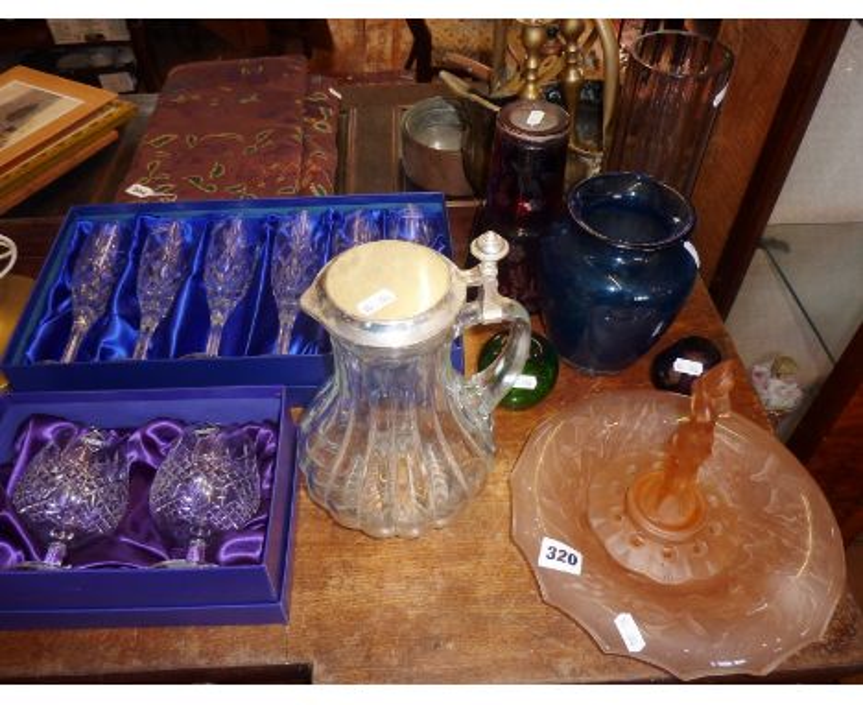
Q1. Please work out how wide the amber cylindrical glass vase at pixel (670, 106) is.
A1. My estimate is 0.103 m.

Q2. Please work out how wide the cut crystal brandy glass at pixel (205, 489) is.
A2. My estimate is 0.093 m.

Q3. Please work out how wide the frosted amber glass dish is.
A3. My estimate is 0.300 m.

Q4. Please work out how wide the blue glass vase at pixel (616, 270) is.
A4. My estimate is 0.147 m.

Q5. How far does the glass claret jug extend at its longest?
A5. It comes to about 0.239 m.

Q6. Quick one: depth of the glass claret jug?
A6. I'd estimate 0.828 m.

